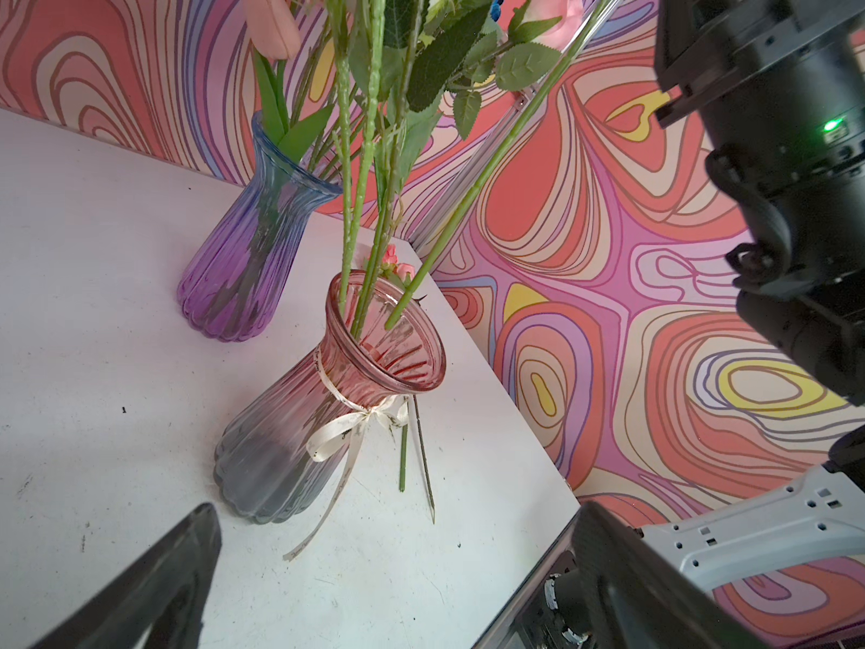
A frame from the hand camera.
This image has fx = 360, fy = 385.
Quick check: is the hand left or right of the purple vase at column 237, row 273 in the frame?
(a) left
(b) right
b
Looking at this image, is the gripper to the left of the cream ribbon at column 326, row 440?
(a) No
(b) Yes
a
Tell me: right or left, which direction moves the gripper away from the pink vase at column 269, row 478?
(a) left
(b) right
b
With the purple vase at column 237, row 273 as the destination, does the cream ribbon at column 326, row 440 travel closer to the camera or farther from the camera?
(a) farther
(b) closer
a
